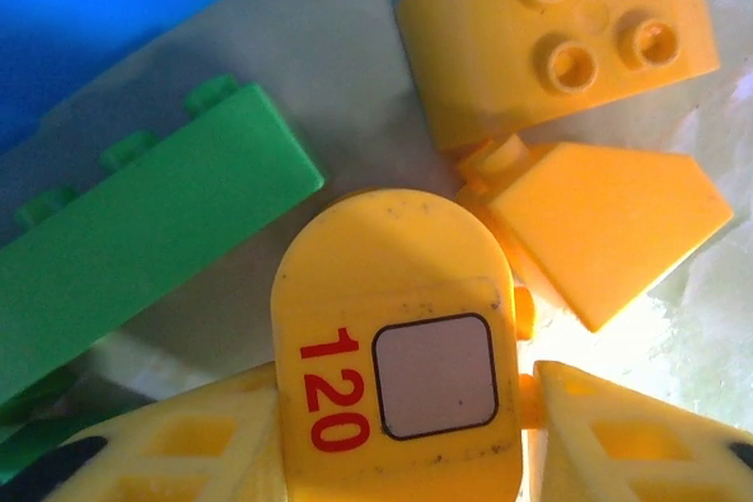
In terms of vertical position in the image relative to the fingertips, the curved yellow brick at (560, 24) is further up.
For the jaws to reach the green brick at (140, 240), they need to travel 4 centimeters to the left, 3 centimeters up and 1 centimeter back.
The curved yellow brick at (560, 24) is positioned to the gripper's right.
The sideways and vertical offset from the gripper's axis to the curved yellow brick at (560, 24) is 3 centimeters to the right and 6 centimeters up.
